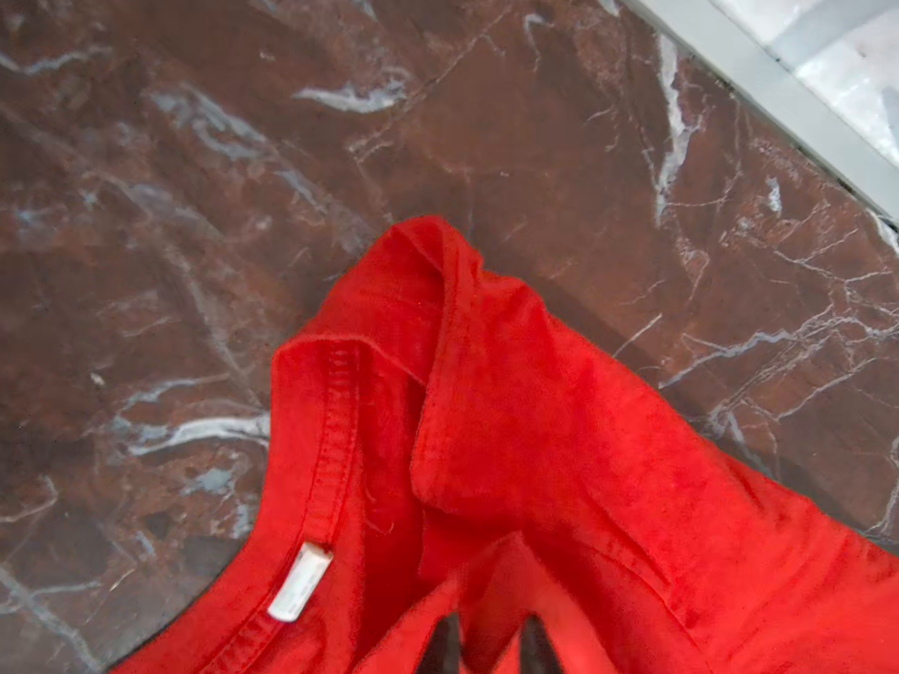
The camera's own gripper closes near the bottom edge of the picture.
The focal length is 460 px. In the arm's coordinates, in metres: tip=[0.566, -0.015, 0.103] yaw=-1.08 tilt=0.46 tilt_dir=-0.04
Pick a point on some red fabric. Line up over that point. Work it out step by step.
Red fabric: at (502, 486)
Going straight down, the gripper lands at: (432, 511)
Error right in the picture ≈ 0.026 m
Error up in the picture ≈ 0.008 m
Picture right, in the arm's axes = (cos(yaw), sin(yaw)) = (cos(-1.08), sin(-1.08)) = (0.471, -0.882)
Picture up, in the arm's axes = (-sin(yaw), cos(yaw)) = (0.882, 0.471)
Move = error right × picture right + error up × picture up = 0.026 × (0.471, -0.882) + 0.008 × (0.882, 0.471) = (0.019, -0.019) m
New position = tip + move = (0.566, -0.015) + (0.019, -0.019) = (0.585, -0.034) m
Distance to move = √(0.019² + (-0.019)²) = 0.027 m
Lined up to begin with (within 0.02 m)? 0.027 ≥ 0.02, so no
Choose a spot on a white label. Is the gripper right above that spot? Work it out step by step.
White label: at (310, 563)
Going straight down, the gripper lands at: (432, 511)
Error right in the picture ≈ -0.042 m
Error up in the picture ≈ -0.014 m
Picture right, in the arm's axes = (cos(yaw), sin(yaw)) = (cos(-1.08), sin(-1.08)) = (0.471, -0.882)
Picture up, in the arm's axes = (-sin(yaw), cos(yaw)) = (0.882, 0.471)
Move = error right × picture right + error up × picture up = -0.042 × (0.471, -0.882) + (-0.014) × (0.882, 0.471) = (-0.032, 0.030) m
New position = tip + move = (0.566, -0.015) + (-0.032, 0.030) = (0.534, 0.015) m
Distance to move = √((-0.032)² + 0.030²) = 0.044 m
Lined up (within 0.02 m)? 0.044 ≥ 0.02, so no
